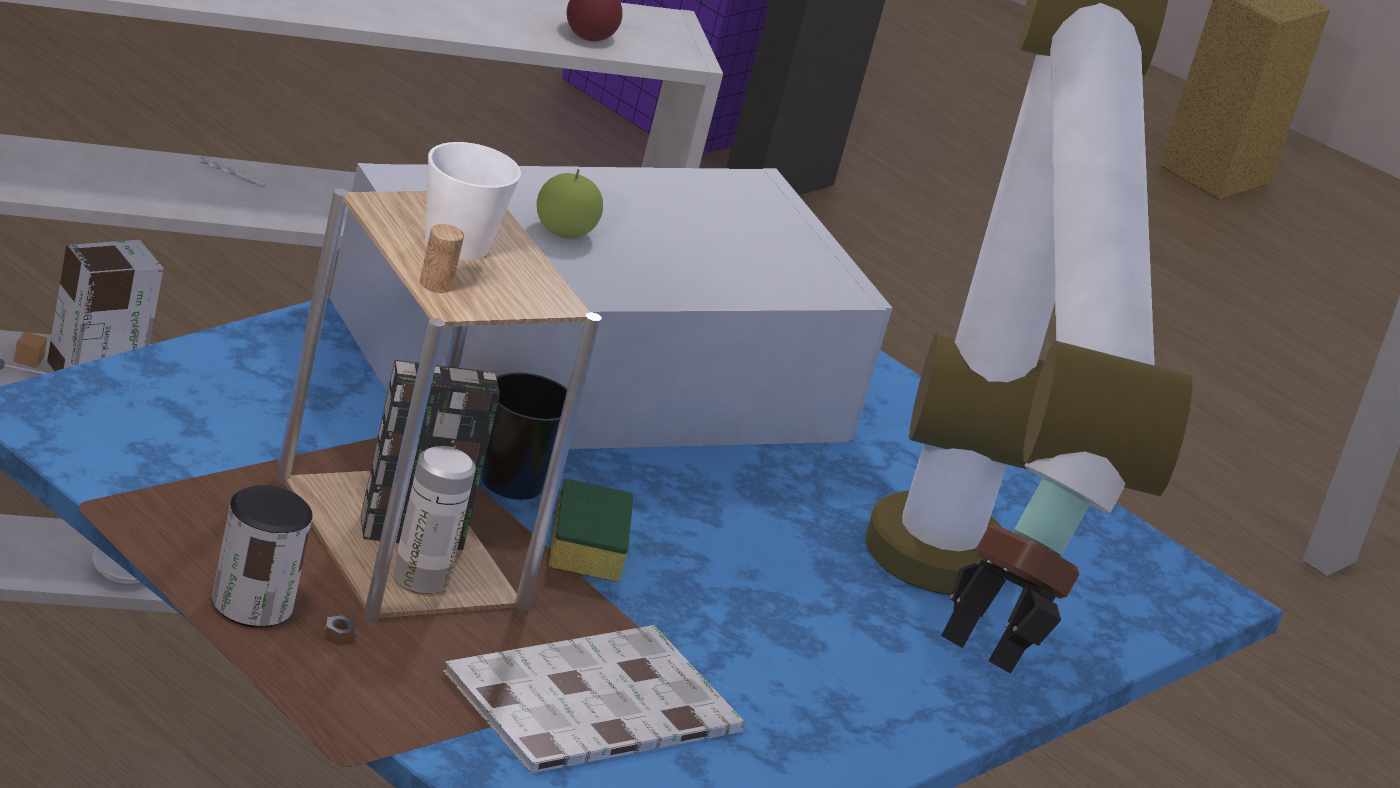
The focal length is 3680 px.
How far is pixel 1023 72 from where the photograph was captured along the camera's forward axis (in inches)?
265.39

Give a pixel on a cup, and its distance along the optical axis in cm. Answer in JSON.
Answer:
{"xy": [469, 192], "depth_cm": 326.5}

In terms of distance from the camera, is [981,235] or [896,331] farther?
[981,235]

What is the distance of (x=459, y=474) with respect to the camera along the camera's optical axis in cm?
333.8

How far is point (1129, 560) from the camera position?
3.764 metres

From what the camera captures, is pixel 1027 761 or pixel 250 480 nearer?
pixel 250 480

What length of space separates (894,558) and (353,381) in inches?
22.73

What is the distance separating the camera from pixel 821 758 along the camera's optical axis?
3.327 metres

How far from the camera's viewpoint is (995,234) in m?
3.513

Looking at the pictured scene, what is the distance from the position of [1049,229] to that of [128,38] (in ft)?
9.334

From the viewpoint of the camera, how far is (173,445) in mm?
3532

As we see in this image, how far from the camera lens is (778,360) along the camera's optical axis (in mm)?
3744

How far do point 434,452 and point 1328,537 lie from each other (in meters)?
2.315

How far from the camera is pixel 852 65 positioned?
235.97 inches

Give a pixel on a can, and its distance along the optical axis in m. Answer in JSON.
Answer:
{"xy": [261, 556], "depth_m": 3.256}

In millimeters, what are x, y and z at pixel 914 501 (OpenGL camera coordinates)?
(212, -106, -3631)

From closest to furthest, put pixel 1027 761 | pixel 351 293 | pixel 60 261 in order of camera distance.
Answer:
pixel 351 293, pixel 1027 761, pixel 60 261

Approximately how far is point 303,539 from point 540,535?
0.234 meters

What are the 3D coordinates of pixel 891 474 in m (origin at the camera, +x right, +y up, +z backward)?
(0.198, -0.083, -3.804)
